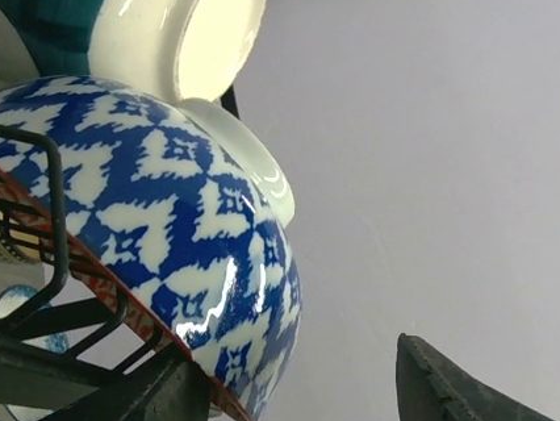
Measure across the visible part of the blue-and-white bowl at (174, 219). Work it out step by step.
True size ≈ 8.4 cm
Opposite edges: (33, 82), (296, 332)
Apparent size = √((296 − 33)² + (332 − 82)²) = 363 px
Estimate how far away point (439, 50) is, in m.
0.667
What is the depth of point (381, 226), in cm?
63.8
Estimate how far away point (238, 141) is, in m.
0.152
